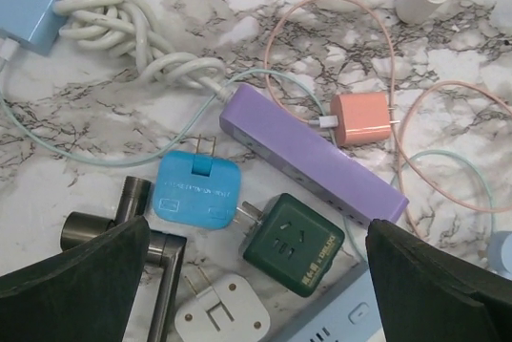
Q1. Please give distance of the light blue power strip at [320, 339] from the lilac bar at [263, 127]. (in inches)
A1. around 6.6 inches

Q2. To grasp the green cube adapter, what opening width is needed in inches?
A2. around 2.2 inches

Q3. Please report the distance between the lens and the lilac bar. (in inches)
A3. around 10.8 inches

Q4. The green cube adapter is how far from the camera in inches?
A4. around 10.3 inches

